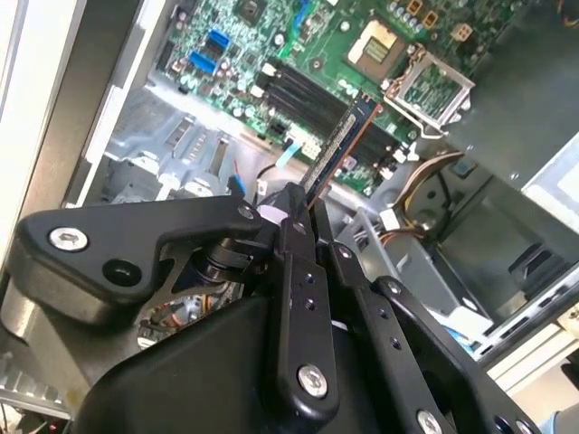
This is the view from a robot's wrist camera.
The width across the processor chip near [378, 47] works out to 0.04m.
From the viewpoint of this photo, the processor chip near [378, 47] is 0.32m away.
